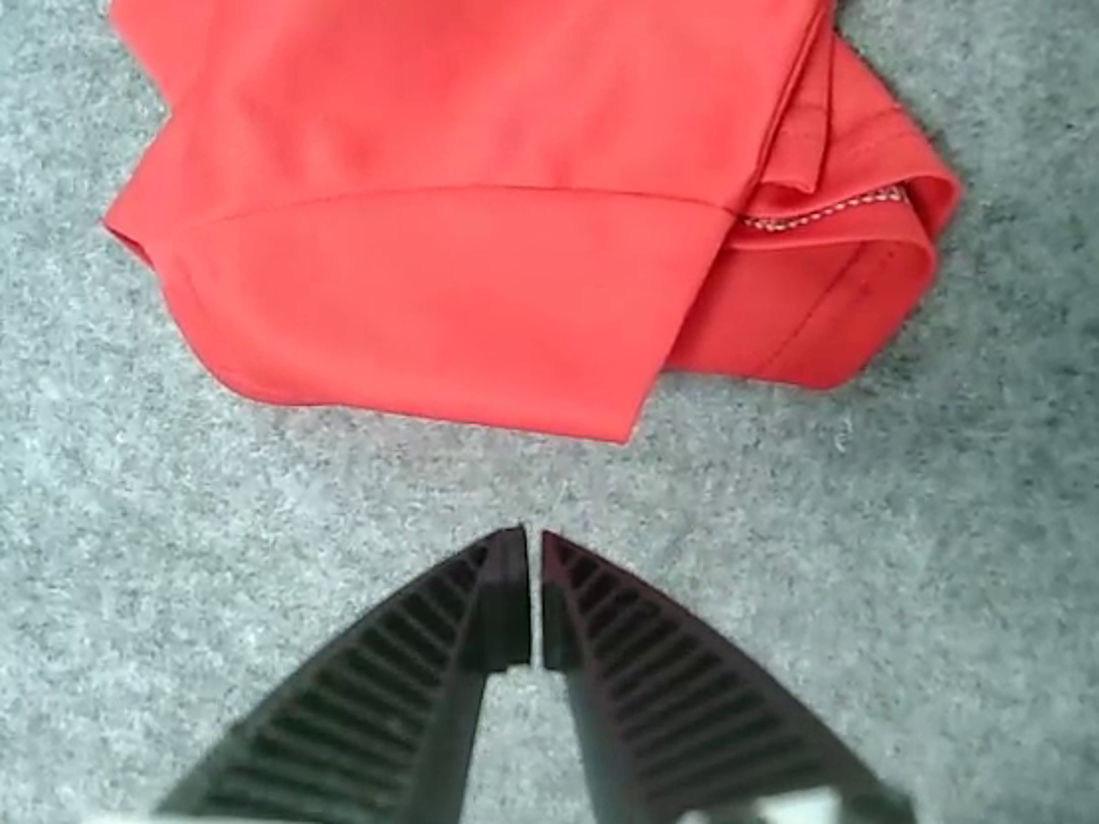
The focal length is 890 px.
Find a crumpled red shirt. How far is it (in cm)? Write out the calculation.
Position in the image: (488, 161)
Edge pixels: (127, 183), (955, 183)
Span in the image = 955 - 127 = 828 px
Actual span ≈ 18.6 cm
Distance = focal length * actual span / span in the image = 890 * 18.6 / 828 = 20.0 cm
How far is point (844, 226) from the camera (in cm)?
18.5
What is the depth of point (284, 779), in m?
0.085
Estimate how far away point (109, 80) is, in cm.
23.4
